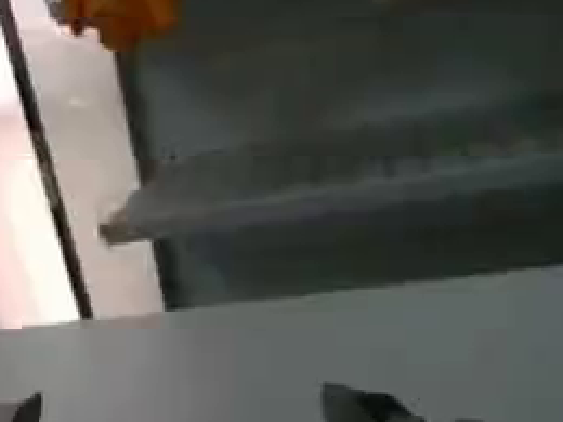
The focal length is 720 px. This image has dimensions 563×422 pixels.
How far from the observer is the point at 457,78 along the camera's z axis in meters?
1.424

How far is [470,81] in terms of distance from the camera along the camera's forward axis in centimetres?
142.3

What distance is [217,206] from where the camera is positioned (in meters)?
1.158

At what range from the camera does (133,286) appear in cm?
179.1

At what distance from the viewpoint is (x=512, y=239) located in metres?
1.482

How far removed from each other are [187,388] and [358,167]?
0.786 metres

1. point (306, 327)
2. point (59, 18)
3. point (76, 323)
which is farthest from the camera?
point (59, 18)

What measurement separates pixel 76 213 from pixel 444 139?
38.77 inches

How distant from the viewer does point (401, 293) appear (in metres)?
0.575

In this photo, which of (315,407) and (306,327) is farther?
(306,327)

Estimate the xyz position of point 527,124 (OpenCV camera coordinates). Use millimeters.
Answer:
(396, -140, 1267)

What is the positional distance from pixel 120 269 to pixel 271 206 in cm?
79.3

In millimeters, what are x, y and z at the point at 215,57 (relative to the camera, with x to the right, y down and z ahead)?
(-137, -305, 1453)

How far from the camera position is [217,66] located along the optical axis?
1.456m

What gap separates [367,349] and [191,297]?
3.669ft

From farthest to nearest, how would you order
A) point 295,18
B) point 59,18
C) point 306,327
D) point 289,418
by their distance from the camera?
1. point 295,18
2. point 59,18
3. point 306,327
4. point 289,418

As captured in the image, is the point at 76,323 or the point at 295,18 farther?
the point at 295,18

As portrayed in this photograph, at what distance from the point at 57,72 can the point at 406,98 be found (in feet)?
2.753

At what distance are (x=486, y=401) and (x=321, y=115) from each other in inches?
42.99

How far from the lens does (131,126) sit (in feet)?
4.933

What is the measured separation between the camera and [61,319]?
1.945m

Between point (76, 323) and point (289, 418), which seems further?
point (76, 323)

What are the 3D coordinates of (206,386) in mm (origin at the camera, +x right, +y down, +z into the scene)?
(-51, 119, 480)
